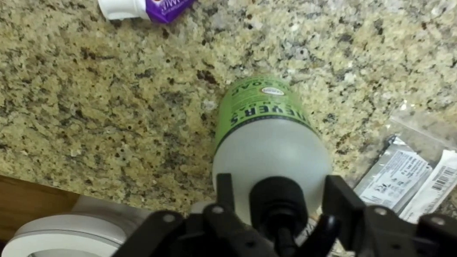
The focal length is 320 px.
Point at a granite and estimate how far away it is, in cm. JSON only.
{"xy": [83, 94], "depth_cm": 27.6}
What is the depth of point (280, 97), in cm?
20.8
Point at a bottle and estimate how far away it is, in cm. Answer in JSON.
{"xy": [271, 152], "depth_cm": 16.1}
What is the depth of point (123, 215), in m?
1.143
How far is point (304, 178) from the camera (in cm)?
16.0
